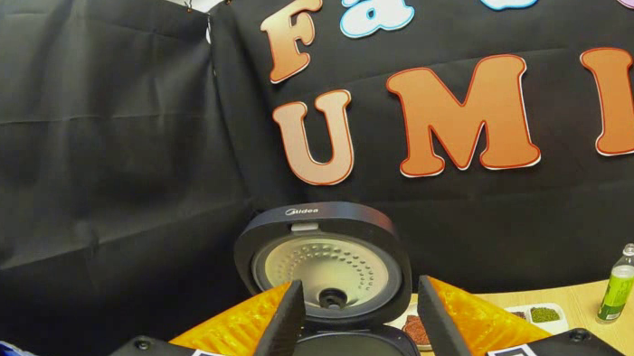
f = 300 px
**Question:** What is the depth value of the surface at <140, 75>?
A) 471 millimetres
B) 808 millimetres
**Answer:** B)

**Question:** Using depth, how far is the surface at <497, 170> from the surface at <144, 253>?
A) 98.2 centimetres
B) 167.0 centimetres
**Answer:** A)

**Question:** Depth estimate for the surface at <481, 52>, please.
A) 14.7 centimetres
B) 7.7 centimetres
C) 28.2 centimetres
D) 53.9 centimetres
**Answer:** D)

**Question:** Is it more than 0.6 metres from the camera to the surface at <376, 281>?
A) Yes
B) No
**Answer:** B)

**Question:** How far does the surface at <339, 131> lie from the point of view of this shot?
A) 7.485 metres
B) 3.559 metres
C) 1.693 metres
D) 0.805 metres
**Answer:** D)

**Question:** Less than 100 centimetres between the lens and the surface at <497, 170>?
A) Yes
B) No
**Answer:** A)

